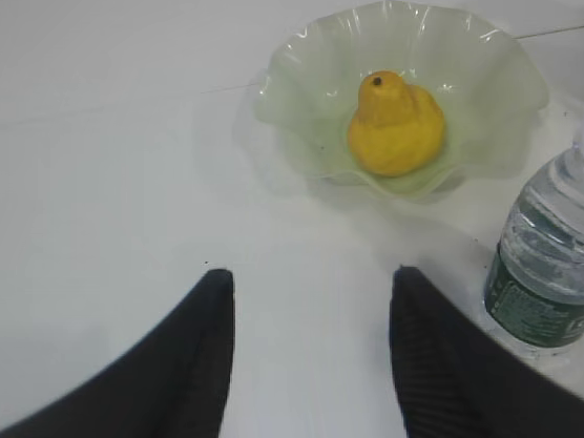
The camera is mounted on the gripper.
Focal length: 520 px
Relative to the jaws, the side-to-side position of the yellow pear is 6.4 cm right.
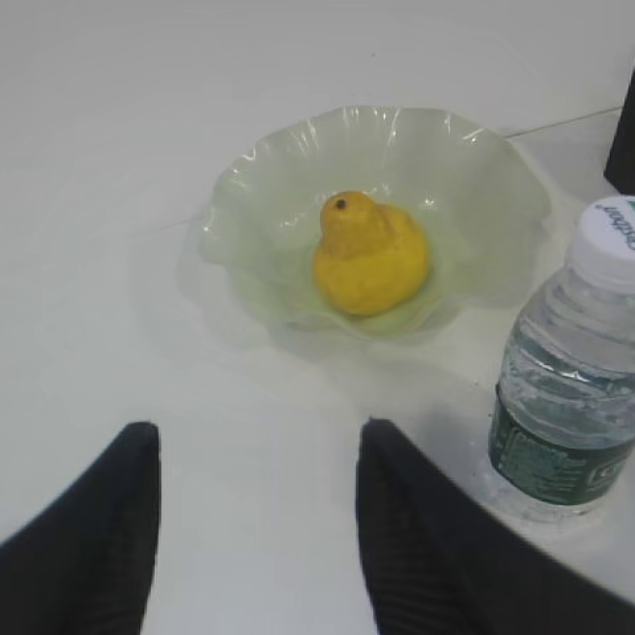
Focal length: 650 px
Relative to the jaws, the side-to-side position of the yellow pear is 7.2 cm right.
